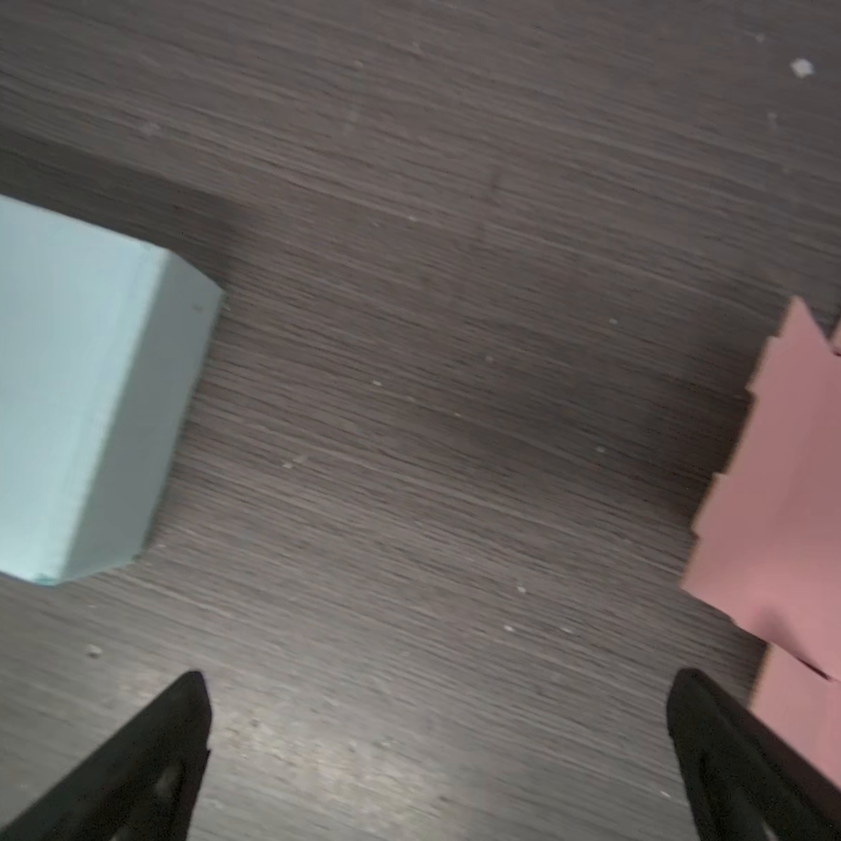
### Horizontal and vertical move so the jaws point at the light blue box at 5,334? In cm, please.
13.2cm to the left, 4.6cm up

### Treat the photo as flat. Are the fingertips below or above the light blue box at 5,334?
below

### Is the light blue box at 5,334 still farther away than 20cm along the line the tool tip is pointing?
no

